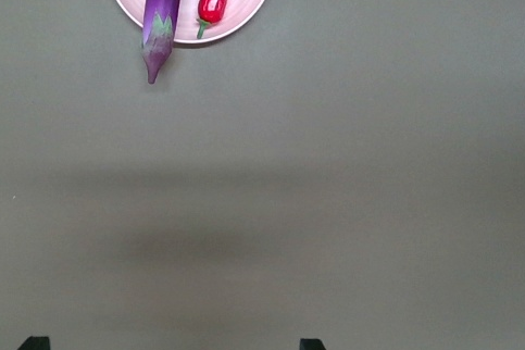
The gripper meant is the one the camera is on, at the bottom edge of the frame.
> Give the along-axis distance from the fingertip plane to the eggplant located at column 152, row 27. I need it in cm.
30.1 cm
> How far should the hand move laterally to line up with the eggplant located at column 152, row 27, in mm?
44 mm to the left
